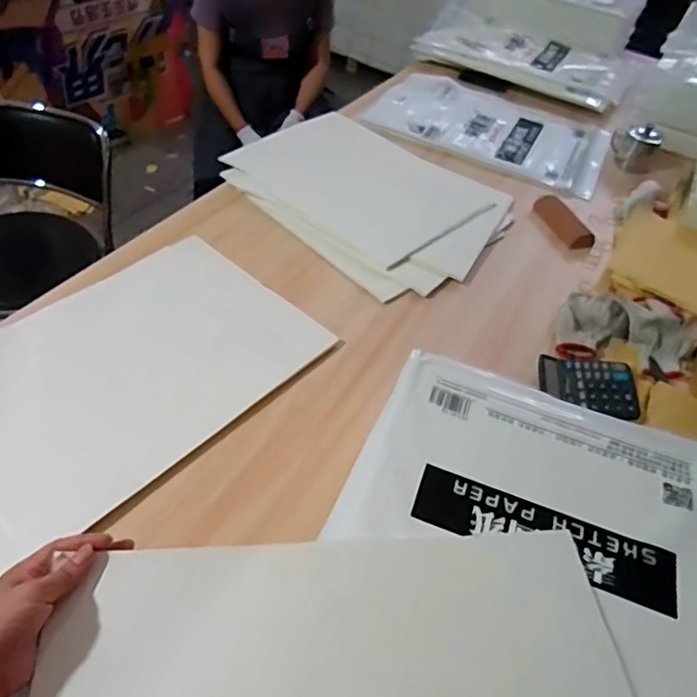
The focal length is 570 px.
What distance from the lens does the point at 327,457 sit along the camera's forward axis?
0.79 metres

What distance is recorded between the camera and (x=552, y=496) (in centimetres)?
65.8

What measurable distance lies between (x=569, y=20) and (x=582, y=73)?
30.4 cm

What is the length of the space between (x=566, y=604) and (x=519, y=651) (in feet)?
0.23

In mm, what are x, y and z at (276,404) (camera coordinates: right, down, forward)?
(-107, 84, 849)

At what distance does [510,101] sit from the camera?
165.8 cm

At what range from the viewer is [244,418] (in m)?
0.82

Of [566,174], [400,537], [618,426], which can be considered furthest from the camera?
[566,174]

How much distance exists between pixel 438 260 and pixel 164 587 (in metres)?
0.78

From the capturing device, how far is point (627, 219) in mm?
1280

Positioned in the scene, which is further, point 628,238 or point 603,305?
point 628,238

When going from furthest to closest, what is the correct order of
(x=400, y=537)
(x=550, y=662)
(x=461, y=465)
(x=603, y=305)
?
(x=603, y=305) → (x=461, y=465) → (x=400, y=537) → (x=550, y=662)

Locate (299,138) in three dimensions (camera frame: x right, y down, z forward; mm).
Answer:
(-117, -496, 1337)

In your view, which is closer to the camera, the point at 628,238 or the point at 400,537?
the point at 400,537

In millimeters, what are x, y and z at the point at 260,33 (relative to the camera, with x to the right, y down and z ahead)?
(-266, -952, 1707)

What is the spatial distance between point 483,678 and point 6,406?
726mm

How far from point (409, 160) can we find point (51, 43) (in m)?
1.86

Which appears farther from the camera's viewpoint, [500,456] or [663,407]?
[663,407]

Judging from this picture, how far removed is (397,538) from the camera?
23.66 inches

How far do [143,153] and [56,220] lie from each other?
1.19 m

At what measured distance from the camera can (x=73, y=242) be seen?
5.230ft

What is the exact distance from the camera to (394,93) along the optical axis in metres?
1.61

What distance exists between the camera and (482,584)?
578 millimetres
